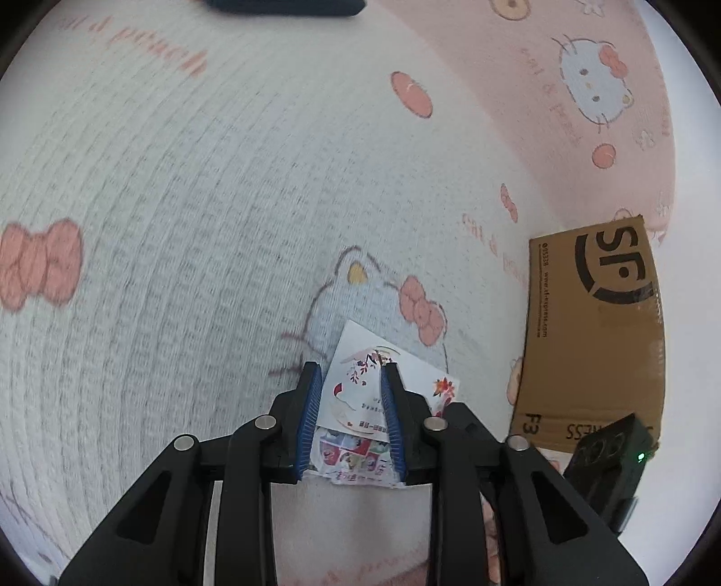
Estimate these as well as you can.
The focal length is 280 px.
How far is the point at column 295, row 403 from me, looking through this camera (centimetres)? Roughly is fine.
9 cm

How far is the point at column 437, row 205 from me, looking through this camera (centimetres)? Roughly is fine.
20 cm

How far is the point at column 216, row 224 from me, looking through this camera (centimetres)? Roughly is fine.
10 cm

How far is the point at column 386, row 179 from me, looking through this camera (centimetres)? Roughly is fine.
17 cm

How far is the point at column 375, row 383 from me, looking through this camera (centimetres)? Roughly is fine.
15 cm

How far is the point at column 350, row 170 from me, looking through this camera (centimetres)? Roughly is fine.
15 cm

